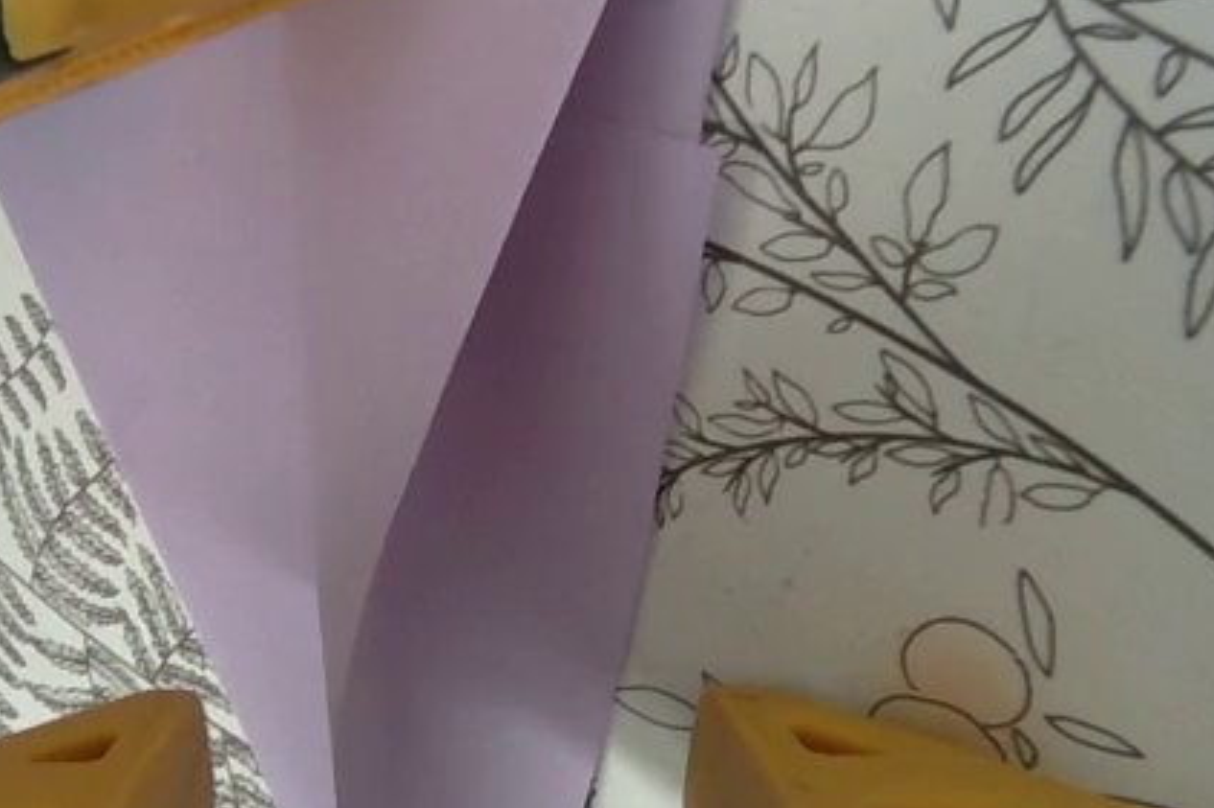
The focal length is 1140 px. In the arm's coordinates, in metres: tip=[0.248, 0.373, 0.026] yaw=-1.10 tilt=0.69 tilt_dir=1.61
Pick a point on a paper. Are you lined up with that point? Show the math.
Paper: at (315, 176)
Spot straight below the gripper: (530, 689)
Error right in the image: about -0.023 m
Error up in the image: about 0.044 m
Image right, in the arm's axes = (cos(yaw), sin(yaw)) = (cos(-1.10), sin(-1.10)) = (0.454, -0.891)
Image up, in the arm's axes = (-sin(yaw), cos(yaw)) = (0.891, 0.454)
Move = error right * image right + error up * image up = -0.023 * (0.454, -0.891) + 0.044 * (0.891, 0.454) = (0.029, 0.040) m
New position = tip + move = (0.248, 0.373) + (0.029, 0.040) = (0.277, 0.413) m
Distance to move = sqrt(0.029^2 + 0.040^2) = 0.049 m
Lined up (within 0.02 m)? 0.049 >= 0.02, so no
